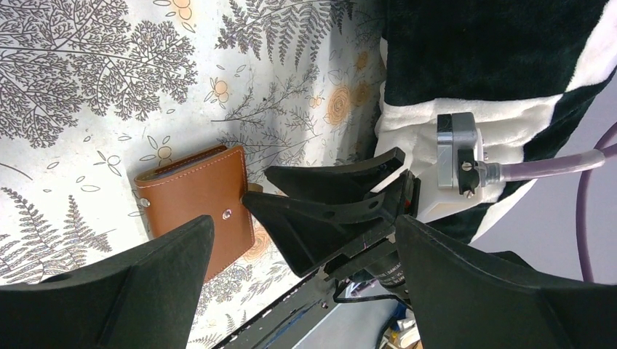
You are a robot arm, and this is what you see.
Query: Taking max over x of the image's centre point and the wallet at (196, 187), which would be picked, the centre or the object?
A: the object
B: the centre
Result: B
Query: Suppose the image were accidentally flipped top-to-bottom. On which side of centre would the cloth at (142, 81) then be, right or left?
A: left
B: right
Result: A
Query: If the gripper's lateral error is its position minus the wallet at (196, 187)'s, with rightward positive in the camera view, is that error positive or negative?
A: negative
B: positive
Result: B
